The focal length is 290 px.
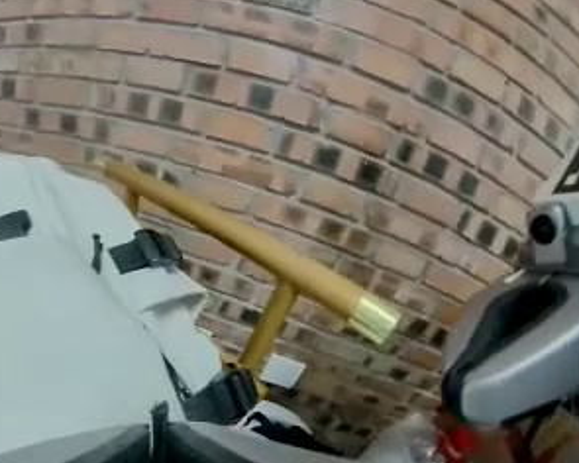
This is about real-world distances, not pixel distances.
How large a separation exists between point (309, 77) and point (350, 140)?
0.12 metres

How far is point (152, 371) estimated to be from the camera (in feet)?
0.41

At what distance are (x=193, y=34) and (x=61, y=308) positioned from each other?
20.51 inches

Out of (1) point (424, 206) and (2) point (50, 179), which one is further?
(1) point (424, 206)

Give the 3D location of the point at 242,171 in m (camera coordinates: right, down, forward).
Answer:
(-0.081, -0.110, 0.549)

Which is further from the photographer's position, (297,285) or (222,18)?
(222,18)

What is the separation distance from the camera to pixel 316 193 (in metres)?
0.57

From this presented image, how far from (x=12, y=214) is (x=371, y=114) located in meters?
0.54

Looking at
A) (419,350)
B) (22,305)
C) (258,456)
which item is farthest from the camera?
(419,350)

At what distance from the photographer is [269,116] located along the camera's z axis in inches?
20.63

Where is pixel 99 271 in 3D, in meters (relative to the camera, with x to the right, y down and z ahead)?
(-0.116, 0.023, 0.157)

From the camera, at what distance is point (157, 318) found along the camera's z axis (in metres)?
0.18

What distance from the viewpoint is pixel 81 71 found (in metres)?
0.45

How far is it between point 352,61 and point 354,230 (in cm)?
29.2

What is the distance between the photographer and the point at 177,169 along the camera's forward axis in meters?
0.54

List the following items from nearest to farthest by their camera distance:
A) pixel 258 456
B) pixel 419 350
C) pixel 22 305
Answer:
pixel 258 456 → pixel 22 305 → pixel 419 350

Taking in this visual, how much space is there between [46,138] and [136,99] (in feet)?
0.74

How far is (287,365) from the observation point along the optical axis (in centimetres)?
69.7

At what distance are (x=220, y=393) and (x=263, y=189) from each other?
1.434ft

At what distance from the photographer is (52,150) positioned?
488 millimetres

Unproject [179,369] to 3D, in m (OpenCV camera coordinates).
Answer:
(-0.062, 0.085, 0.160)

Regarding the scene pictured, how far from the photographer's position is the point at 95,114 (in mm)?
481

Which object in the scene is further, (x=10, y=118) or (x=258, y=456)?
(x=10, y=118)
